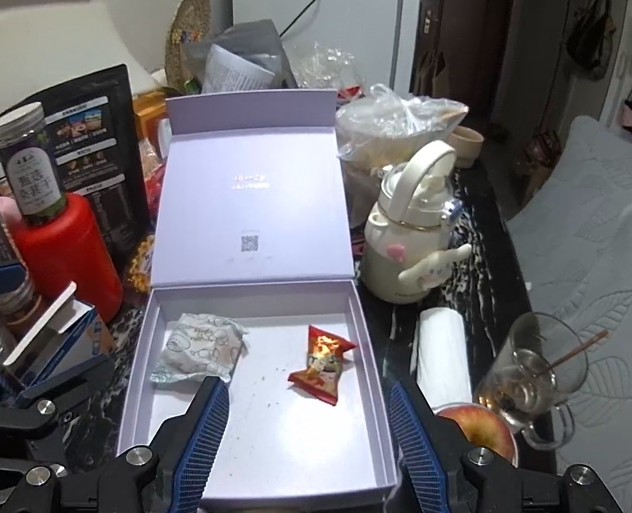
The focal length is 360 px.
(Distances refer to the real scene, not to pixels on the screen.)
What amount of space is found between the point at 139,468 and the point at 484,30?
13.074 ft

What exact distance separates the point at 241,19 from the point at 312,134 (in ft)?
2.202

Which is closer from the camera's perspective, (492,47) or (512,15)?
(512,15)

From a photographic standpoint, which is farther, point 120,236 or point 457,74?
point 457,74

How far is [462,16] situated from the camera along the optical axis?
280.3cm

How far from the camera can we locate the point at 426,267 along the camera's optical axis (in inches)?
14.46

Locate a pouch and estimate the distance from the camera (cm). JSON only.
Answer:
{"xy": [92, 145], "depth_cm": 36.6}

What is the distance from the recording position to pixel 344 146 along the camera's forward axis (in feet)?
1.496

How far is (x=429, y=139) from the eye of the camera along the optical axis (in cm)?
44.3

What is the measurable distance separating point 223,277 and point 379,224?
0.567 ft

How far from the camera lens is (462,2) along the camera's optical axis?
8.853 ft

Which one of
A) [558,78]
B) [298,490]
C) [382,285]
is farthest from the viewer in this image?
[558,78]

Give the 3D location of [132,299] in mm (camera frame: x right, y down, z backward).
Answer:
(-232, 50, -417)

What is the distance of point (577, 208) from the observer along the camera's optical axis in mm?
659

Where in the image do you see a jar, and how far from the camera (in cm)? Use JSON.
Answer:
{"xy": [27, 163], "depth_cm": 25.2}

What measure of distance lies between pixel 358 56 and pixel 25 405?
40.03 inches

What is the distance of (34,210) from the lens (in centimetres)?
28.0

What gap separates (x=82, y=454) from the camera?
267 mm

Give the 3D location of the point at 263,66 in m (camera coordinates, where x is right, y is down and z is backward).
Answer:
(-0.082, -0.309, -0.528)
